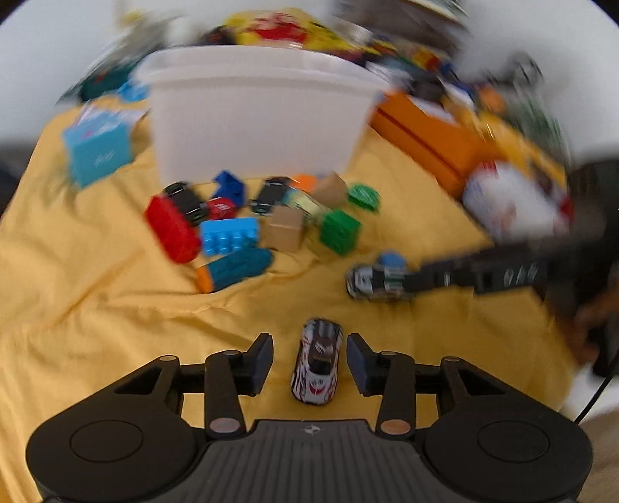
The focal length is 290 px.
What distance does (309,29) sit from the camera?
1.401ft

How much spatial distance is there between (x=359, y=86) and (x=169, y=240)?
9.29 inches

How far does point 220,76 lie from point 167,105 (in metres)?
0.06

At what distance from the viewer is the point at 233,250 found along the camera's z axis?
0.24m

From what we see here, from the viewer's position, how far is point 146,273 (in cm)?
21.1

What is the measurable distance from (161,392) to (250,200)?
0.25 metres

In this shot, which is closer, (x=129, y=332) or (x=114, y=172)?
(x=129, y=332)

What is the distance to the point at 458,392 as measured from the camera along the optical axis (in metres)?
0.07

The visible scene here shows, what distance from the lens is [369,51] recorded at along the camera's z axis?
0.48m

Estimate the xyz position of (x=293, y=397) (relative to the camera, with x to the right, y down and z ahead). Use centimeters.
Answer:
(-1.0, 7.9, 17.7)

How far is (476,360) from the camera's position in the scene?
21.9cm

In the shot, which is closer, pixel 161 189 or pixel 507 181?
pixel 161 189

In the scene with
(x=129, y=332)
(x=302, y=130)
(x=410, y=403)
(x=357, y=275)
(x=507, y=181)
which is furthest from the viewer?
(x=507, y=181)

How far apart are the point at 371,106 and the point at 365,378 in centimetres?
30.2

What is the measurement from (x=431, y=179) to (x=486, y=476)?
43.5cm

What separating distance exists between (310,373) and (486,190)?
0.38 m

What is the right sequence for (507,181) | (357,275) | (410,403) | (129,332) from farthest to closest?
1. (507,181)
2. (357,275)
3. (129,332)
4. (410,403)

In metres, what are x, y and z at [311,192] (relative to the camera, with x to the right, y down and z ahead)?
(0.002, -0.090, 0.302)

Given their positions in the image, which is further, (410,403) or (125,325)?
(125,325)

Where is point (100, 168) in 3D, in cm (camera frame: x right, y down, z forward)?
(-25.6, -13.2, 26.7)

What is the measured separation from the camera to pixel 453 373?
83 mm

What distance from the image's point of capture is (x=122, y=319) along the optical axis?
0.18m

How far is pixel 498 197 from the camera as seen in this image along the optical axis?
34.7cm
